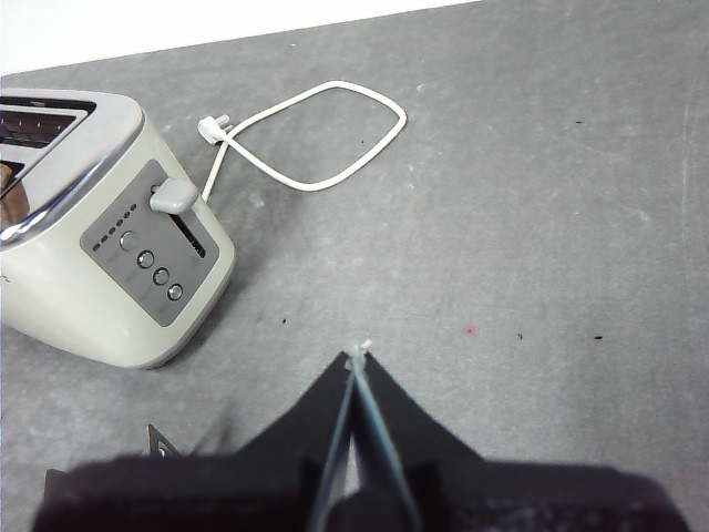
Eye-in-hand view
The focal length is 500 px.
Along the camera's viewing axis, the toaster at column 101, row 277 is 34 centimeters out.
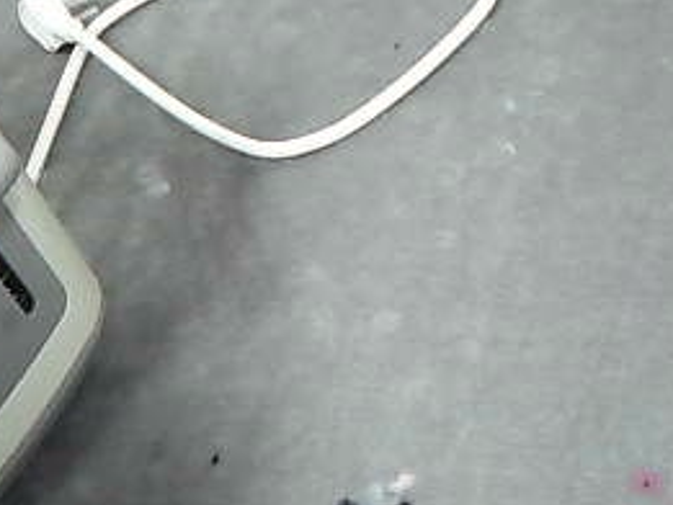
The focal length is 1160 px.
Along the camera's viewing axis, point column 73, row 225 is 55 centimeters out.
